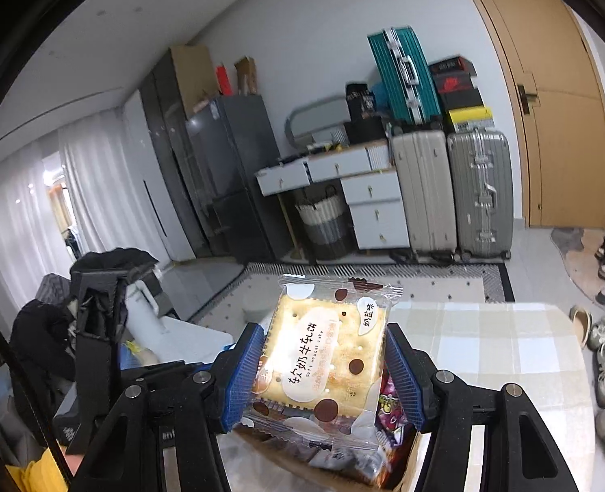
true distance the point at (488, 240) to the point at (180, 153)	11 ft
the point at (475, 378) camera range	1 ft
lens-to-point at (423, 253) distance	6 ft
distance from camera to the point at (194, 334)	3 ft
